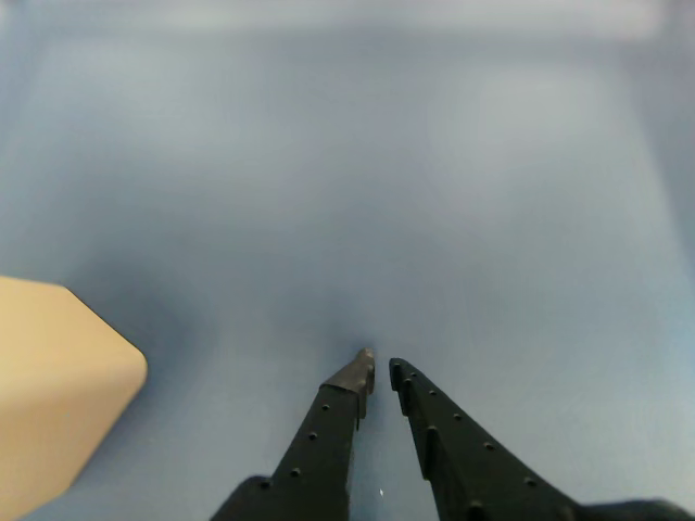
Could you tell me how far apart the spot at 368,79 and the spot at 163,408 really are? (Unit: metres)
0.207 m
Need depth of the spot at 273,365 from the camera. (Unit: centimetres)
13.1 cm
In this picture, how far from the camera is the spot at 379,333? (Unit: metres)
0.132 m
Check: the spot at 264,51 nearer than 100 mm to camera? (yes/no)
no
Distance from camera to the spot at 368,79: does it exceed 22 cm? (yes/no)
no
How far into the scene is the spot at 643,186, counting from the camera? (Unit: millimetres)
140 mm
